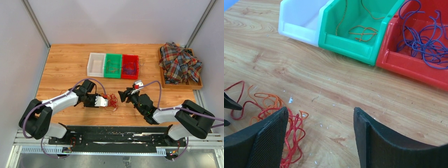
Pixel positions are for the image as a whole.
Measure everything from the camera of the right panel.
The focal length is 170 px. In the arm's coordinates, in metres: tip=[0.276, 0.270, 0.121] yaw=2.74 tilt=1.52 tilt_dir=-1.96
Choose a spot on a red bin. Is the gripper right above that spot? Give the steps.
Red bin: pixel (417, 65)
Going straight down, the gripper lands at: (340, 150)
Error right in the picture ≈ 0.123 m
Error up in the picture ≈ 0.098 m
Picture right, in the arm's axes = (cos(yaw), sin(yaw)) = (cos(2.74), sin(2.74)) = (-0.920, 0.391)
Picture up, in the arm's axes = (-sin(yaw), cos(yaw)) = (-0.391, -0.920)
Move = error right * picture right + error up * picture up = 0.123 * (-0.920, 0.391) + 0.098 * (-0.391, -0.920) = (-0.151, -0.042) m
Target = tip + move = (0.276, 0.270) + (-0.151, -0.042) = (0.125, 0.228) m
Length of the move = sqrt((-0.151)^2 + (-0.042)^2) = 0.157 m
Lined up (within 0.02 m)? 0.157 >= 0.02, so no
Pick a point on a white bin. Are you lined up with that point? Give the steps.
White bin: pixel (300, 21)
Going straight down, the gripper lands at: (340, 150)
Error right in the picture ≈ -0.081 m
Error up in the picture ≈ 0.309 m
Picture right, in the arm's axes = (cos(yaw), sin(yaw)) = (cos(2.74), sin(2.74)) = (-0.920, 0.391)
Picture up, in the arm's axes = (-sin(yaw), cos(yaw)) = (-0.391, -0.920)
Move = error right * picture right + error up * picture up = -0.081 * (-0.920, 0.391) + 0.309 * (-0.391, -0.920) = (-0.046, -0.316) m
Target = tip + move = (0.276, 0.270) + (-0.046, -0.316) = (0.230, -0.046) m
Length of the move = sqrt((-0.046)^2 + (-0.316)^2) = 0.319 m
Lined up (within 0.02 m)? 0.319 >= 0.02, so no
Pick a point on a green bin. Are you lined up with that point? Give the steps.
Green bin: pixel (347, 46)
Going straight down, the gripper lands at: (340, 150)
Error right in the picture ≈ 0.026 m
Error up in the picture ≈ 0.163 m
Picture right, in the arm's axes = (cos(yaw), sin(yaw)) = (cos(2.74), sin(2.74)) = (-0.920, 0.391)
Picture up, in the arm's axes = (-sin(yaw), cos(yaw)) = (-0.391, -0.920)
Move = error right * picture right + error up * picture up = 0.026 * (-0.920, 0.391) + 0.163 * (-0.391, -0.920) = (-0.088, -0.140) m
Target = tip + move = (0.276, 0.270) + (-0.088, -0.140) = (0.188, 0.130) m
Length of the move = sqrt((-0.088)^2 + (-0.140)^2) = 0.165 m
Lined up (within 0.02 m)? 0.165 >= 0.02, so no
